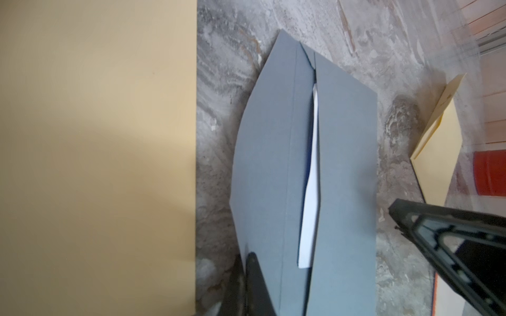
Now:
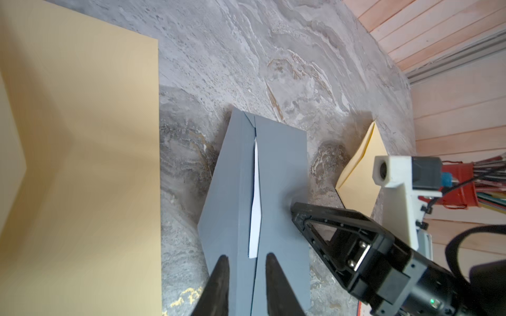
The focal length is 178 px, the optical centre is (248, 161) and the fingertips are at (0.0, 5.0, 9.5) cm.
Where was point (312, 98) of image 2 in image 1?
[387, 34]
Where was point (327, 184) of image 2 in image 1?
[402, 151]
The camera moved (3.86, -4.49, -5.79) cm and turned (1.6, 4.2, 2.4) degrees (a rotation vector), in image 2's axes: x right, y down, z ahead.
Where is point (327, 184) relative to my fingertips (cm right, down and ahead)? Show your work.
In image 1: (402, 151)
Lens distortion: small
Without the rotation = (402, 151) rotated by (-1.6, -4.2, -2.4) degrees = (380, 151)
Disparity in x = 380 - 327 = 53 px
Pixels from centre = 380 - 248 = 132 px
Depth = (focal length * move right - pixels from centre * move ahead) / disparity = (178 * 3.86 - 132 * (-5.79)) / 53 = (687.08 - (-764.28)) / 53 = 1451.36 / 53 = 27.4 cm
Right of the camera ≈ 12.3 cm
Down from the camera ≈ 3.4 cm
Offset = (right, down, depth) - fingertips = (12.3, 3.4, 27.4) - (0.0, 5.0, 9.5) = (12.3, -1.6, 17.9) cm
If I closed now, would that point be between the fingertips? no
